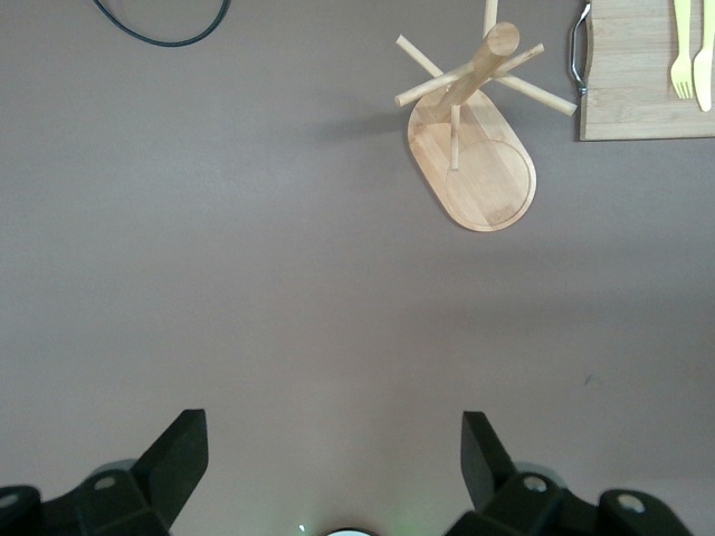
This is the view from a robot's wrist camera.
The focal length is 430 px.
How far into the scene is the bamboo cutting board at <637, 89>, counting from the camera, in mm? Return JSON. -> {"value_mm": 582}
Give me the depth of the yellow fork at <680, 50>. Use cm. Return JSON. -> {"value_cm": 57}
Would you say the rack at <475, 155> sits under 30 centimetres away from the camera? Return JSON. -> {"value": false}
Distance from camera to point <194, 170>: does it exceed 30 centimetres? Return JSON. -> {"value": true}
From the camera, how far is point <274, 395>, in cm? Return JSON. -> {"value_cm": 68}
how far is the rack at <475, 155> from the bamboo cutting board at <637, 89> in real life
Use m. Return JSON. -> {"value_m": 0.23}
